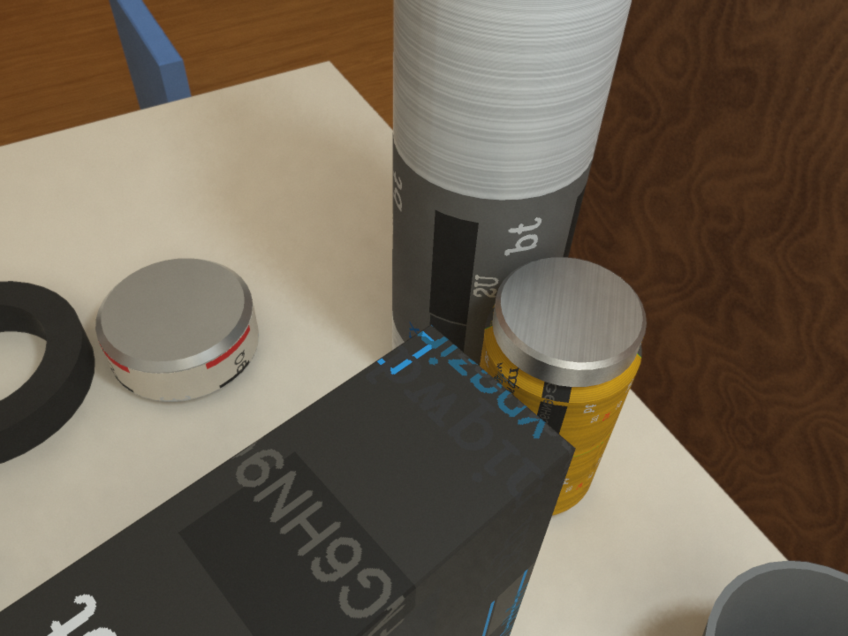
Q1. distance the jar located at 567,354 and the can located at 178,329
A. 0.36m
B. 0.22m
C. 0.58m
A1. B

Q2. Checking: how far is the jar located at 567,354 from my camera right now?
A. 0.29m
B. 0.18m
A2. A

Q3. Tell me the distance from the viewpoint to the can located at 178,329.
A. 0.40m
B. 1.14m
C. 0.68m
A3. A

Q4. How far is the point at 447,9 located from the point at 389,230?
A. 0.13m
B. 0.27m
C. 0.56m
D. 1.15m
A4. B

Q5. Identify the one closer to the camera: the point at 204,349 or the point at 443,402.
A. the point at 443,402
B. the point at 204,349
A5. A

Q6. Report the depth value at the point at 522,569.
A. 0.15m
B. 0.26m
A6. B

Q7. Please estimate how far the point at 492,371 lies from the point at 383,255.
A. 0.20m
B. 0.35m
A7. A

Q8. What's the distance to the point at 383,255 from the camera position?
A. 0.50m
B. 0.27m
A8. A

